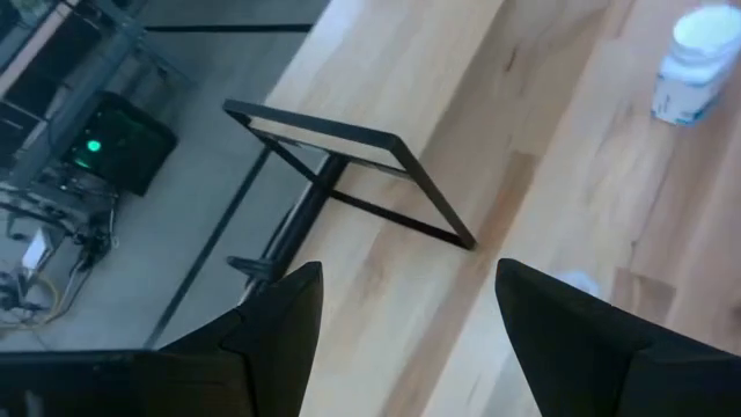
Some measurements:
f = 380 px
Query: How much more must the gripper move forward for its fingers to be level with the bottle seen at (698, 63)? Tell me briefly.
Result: 193 mm forward.
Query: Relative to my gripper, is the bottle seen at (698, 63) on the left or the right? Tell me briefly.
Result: From what I can see, right.
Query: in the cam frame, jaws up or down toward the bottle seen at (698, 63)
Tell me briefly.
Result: Up, in the camera frame.
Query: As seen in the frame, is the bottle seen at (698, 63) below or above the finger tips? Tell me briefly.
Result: In the frame, the bottle seen at (698, 63) is above the finger tips.
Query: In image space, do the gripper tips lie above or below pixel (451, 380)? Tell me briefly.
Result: In the image, the gripper tips are above pixel (451, 380).
